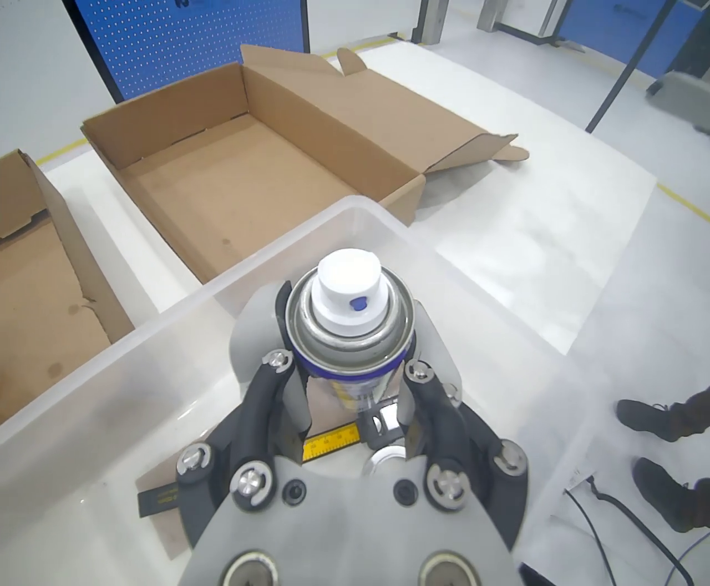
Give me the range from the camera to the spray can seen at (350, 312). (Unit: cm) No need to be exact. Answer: 9 centimeters.
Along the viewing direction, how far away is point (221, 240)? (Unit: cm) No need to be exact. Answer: 28 centimeters.
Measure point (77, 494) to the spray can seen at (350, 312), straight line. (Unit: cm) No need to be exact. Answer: 25 centimeters.
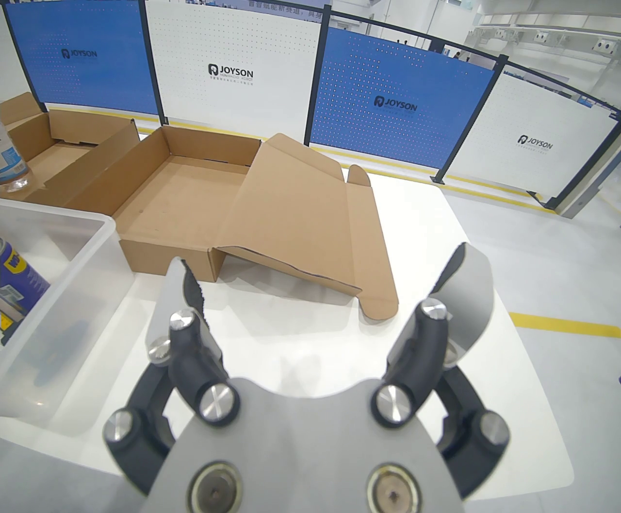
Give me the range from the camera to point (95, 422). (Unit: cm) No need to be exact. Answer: 20 centimeters.
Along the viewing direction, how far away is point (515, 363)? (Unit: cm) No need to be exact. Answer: 30 centimeters.
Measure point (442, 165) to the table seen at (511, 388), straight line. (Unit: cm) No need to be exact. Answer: 260 centimeters.
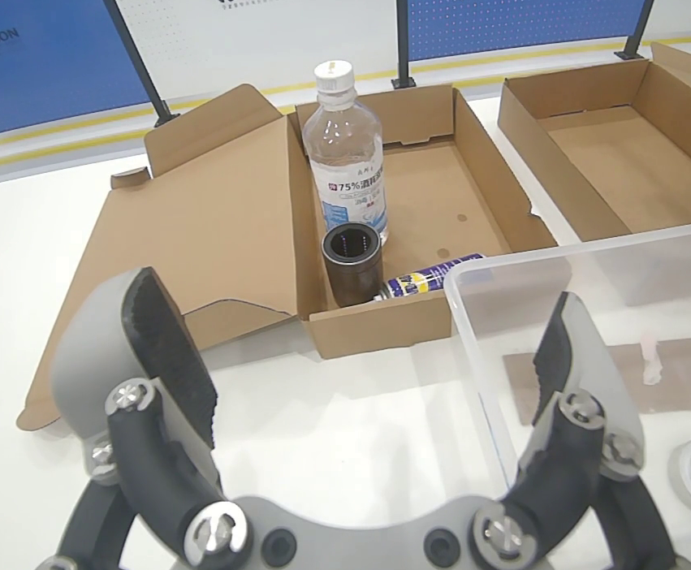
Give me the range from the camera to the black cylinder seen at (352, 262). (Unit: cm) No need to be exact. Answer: 32 centimeters.
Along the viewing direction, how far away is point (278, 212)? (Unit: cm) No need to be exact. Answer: 37 centimeters.
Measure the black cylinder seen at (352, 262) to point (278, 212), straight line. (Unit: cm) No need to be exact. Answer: 11 centimeters.
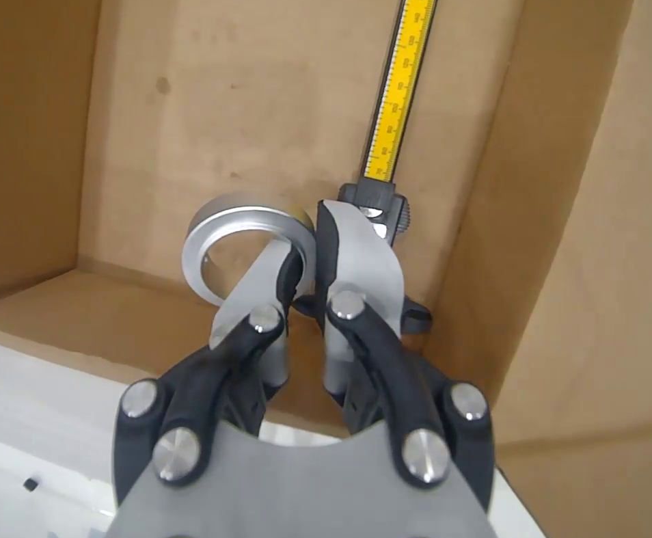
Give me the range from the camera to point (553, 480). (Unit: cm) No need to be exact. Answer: 13 centimeters.
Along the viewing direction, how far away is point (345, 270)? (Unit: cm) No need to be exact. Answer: 10 centimeters.
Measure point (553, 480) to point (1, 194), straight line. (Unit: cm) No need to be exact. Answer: 25 centimeters.
